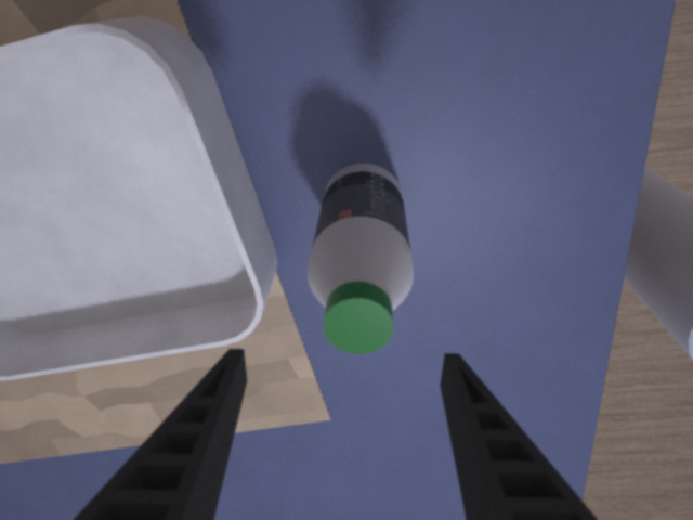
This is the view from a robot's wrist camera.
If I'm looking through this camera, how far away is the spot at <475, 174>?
30.4 centimetres
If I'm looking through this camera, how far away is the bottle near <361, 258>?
21.4 centimetres
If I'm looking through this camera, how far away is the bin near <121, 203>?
32.0 centimetres
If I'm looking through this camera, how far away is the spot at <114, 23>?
22.9 centimetres
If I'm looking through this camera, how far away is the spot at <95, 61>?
27.5 centimetres
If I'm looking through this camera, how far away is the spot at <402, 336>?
37.3 centimetres
